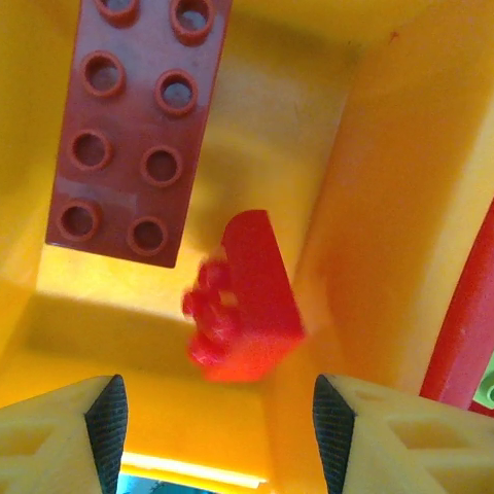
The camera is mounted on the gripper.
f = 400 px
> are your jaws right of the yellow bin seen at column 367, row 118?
No.
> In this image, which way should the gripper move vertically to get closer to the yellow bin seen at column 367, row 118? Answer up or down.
Up.
